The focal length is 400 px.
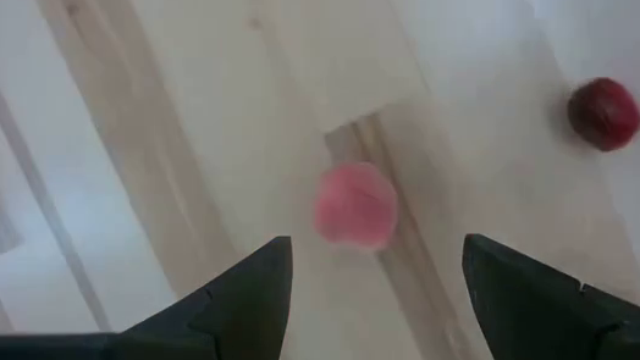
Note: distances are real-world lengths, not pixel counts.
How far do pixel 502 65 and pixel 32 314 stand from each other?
9.24 inches

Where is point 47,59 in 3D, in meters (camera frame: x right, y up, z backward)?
(-0.118, 0.052, -0.176)

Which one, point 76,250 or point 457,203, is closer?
point 457,203

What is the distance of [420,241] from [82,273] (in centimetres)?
15.3

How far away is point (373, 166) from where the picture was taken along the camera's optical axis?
151 millimetres

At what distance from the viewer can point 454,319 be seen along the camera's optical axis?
0.152 m

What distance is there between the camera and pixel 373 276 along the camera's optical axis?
0.514ft

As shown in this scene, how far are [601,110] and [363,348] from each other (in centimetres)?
12.2

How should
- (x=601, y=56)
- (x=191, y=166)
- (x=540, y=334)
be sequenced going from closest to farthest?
(x=540, y=334), (x=601, y=56), (x=191, y=166)

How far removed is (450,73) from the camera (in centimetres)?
14.2

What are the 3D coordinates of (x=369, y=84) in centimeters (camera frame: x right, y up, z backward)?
(1.9, 3.6, -14.8)

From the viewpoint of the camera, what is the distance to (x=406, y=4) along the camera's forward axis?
142mm

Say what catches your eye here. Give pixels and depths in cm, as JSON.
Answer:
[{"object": "pink fruit", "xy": [356, 204], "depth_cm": 13.5}, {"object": "dark red cherry", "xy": [605, 114], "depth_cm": 11.7}]

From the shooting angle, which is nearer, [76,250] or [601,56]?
[601,56]

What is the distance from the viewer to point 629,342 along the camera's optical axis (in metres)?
0.051

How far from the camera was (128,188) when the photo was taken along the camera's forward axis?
175mm

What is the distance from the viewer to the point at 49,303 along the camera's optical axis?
7.54 inches
